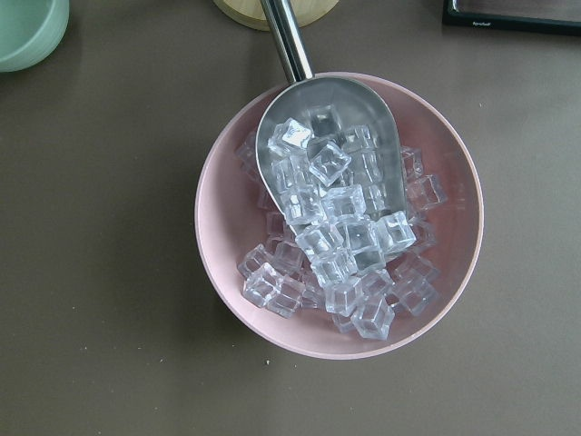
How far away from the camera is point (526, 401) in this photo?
0.365 meters

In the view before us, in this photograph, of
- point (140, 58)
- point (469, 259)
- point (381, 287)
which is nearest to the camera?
point (469, 259)

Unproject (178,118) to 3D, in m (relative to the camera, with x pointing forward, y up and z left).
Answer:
(0.401, 0.094, 0.108)

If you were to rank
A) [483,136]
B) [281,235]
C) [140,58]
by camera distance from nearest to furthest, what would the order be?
1. [281,235]
2. [483,136]
3. [140,58]

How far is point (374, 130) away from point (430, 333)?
195 millimetres

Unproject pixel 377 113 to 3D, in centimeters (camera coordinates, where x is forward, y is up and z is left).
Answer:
(28.4, 7.0, -5.8)

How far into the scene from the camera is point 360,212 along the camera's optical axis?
0.945 ft

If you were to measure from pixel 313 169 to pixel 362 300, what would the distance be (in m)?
0.100

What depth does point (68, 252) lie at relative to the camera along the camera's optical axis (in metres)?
0.398

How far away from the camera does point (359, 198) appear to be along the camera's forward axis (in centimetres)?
28.7

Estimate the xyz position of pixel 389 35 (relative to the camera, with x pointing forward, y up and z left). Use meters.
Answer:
(0.394, 0.170, -0.092)

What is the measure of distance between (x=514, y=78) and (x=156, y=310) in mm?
393

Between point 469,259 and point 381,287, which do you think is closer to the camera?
point 469,259

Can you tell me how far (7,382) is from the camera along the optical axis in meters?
0.392

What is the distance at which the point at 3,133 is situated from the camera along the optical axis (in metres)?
0.410

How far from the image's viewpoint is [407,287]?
30.5 cm

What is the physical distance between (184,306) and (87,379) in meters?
0.112

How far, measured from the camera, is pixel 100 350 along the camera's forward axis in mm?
389

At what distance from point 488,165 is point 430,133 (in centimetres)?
10.8

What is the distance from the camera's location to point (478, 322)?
0.372m

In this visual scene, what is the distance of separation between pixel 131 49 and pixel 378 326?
343 mm

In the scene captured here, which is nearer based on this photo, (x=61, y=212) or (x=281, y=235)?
(x=281, y=235)

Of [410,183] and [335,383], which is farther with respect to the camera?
[335,383]
